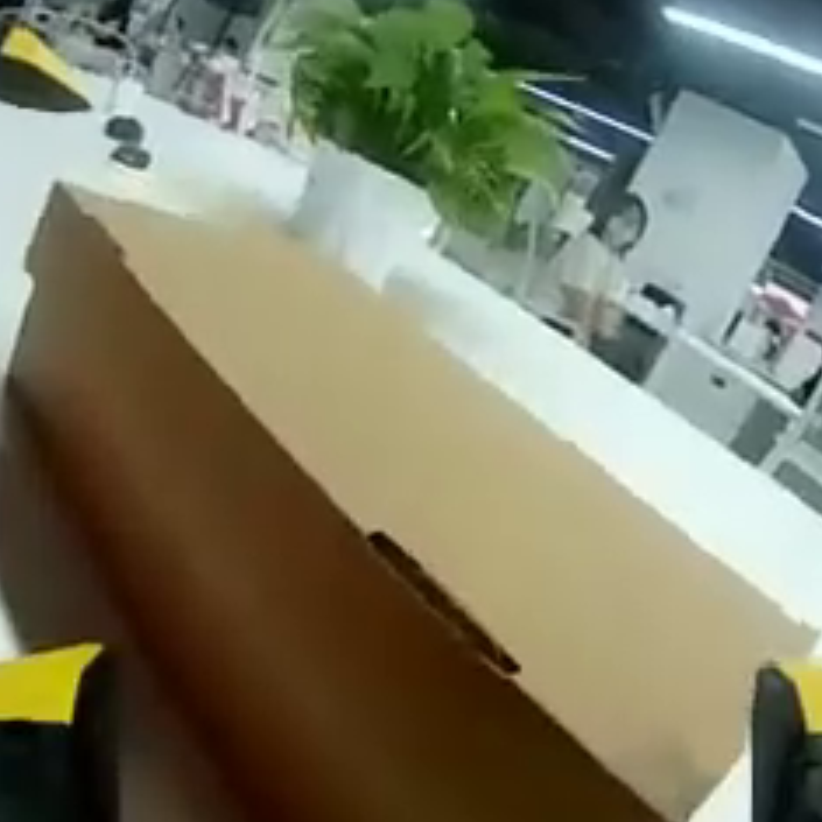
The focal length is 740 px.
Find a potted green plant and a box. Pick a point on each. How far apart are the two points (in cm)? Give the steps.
Potted green plant: pixel (428, 134), depth ≈ 75.7 cm
Box: pixel (466, 676), depth ≈ 12.7 cm
Offset across the image ≈ 28.2 cm
Depth offset = 75.7 - 12.7 = 63.0 cm
Total distance = √(offset across the image² + depth offset²) = √(28.2² + 63.0²) = 69.0 cm
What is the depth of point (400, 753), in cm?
13.5
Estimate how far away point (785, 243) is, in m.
4.685
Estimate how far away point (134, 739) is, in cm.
17.0
